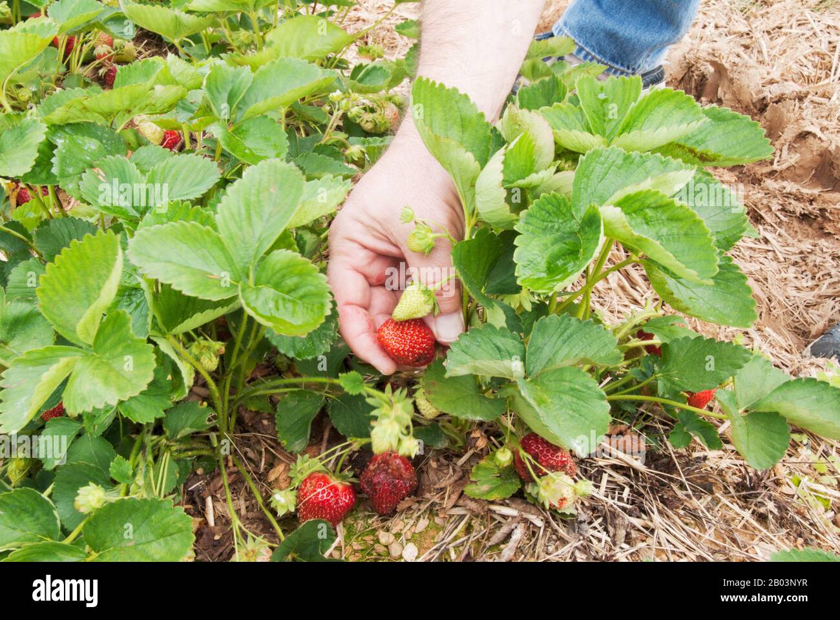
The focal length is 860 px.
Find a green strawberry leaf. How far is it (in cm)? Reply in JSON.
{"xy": [722, 140], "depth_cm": 44.5}
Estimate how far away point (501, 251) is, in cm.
44.9
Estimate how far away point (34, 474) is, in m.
0.48
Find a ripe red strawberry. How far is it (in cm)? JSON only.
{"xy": [543, 458], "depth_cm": 47.1}
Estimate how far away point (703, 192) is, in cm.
44.5
